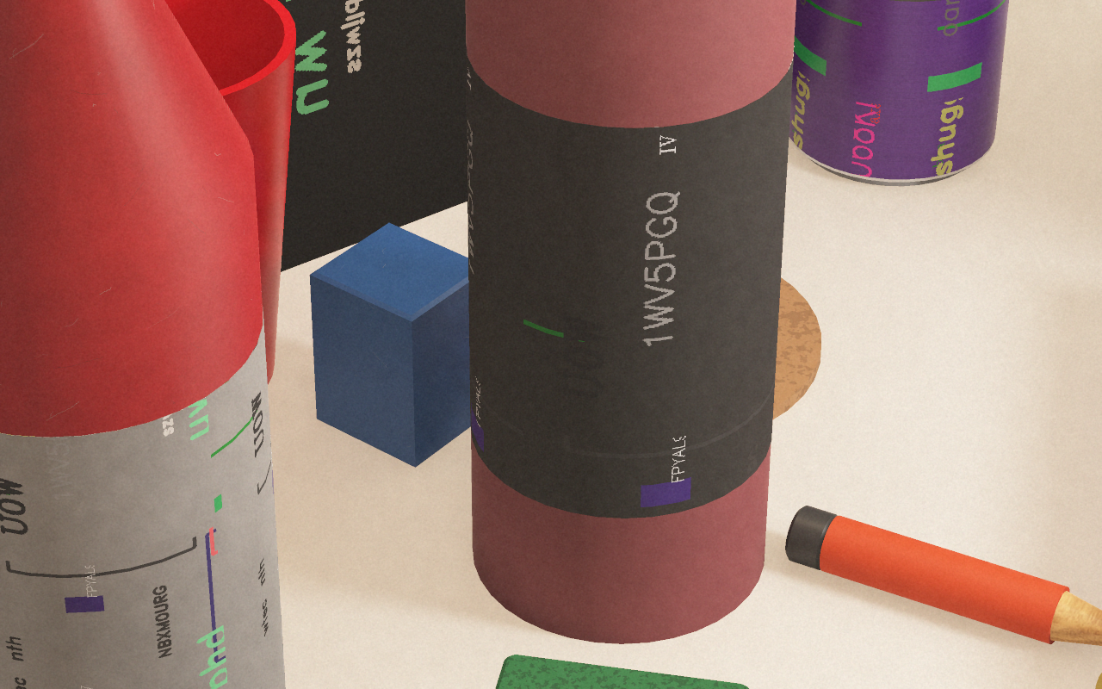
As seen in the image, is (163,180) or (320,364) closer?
(163,180)

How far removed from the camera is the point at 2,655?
0.62 meters

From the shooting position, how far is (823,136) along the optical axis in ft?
3.08

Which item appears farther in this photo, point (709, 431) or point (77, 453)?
point (709, 431)

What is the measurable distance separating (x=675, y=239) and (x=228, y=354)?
0.14 m

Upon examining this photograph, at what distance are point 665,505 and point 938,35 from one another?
228mm

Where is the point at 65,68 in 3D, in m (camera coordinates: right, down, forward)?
(-0.088, -0.050, 0.560)

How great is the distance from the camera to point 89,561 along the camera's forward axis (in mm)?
605

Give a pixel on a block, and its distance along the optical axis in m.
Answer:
[393, 344], 0.807 m

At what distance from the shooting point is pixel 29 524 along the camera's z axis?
0.60 meters

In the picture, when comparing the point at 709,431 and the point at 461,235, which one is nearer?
the point at 709,431

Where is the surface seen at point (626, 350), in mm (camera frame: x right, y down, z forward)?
(18, 2, 716)

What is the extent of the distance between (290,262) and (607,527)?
59.5cm

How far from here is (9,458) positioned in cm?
59.1

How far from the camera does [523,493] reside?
2.466 ft

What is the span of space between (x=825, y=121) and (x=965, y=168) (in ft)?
0.15

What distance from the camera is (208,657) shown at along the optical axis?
63.2 centimetres

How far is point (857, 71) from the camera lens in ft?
3.02
